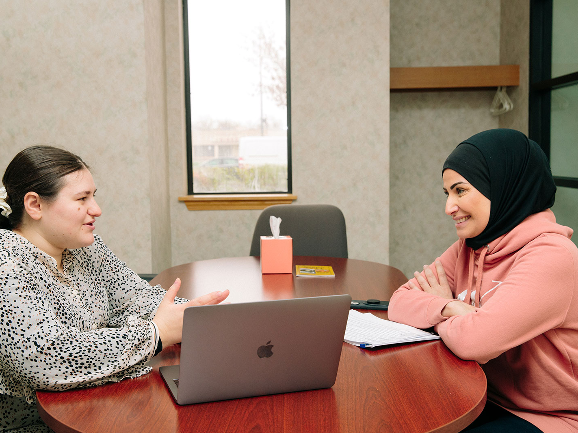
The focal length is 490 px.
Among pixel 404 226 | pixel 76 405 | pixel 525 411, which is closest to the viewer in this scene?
pixel 76 405

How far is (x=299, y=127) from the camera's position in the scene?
387 cm

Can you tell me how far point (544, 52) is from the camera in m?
3.82

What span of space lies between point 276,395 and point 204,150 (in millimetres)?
3298

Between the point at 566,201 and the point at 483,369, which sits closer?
the point at 483,369

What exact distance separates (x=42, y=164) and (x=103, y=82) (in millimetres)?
2205

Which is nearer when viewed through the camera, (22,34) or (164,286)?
(164,286)

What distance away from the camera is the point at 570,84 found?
3.52 metres

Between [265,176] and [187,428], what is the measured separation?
331 centimetres

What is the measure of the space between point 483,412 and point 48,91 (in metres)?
3.17

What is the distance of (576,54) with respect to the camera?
343 centimetres

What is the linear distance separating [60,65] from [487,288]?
119 inches

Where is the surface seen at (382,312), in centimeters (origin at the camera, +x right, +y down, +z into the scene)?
(29, 30, 156)

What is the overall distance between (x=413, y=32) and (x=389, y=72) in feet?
2.33

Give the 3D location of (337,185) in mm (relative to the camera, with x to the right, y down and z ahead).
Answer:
(386, -245, 3907)

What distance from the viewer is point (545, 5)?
12.4 feet

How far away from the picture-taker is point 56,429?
0.89 m

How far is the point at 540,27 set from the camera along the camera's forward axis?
12.5 feet

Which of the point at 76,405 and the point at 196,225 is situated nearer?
the point at 76,405

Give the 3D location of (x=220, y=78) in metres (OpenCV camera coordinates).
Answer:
(-0.56, -1.14, 4.03)

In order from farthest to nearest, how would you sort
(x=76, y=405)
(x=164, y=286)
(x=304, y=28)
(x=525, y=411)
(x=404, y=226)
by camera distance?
(x=404, y=226) > (x=304, y=28) > (x=164, y=286) > (x=525, y=411) > (x=76, y=405)

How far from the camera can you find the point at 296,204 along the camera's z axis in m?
2.80

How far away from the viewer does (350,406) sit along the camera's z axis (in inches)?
37.1
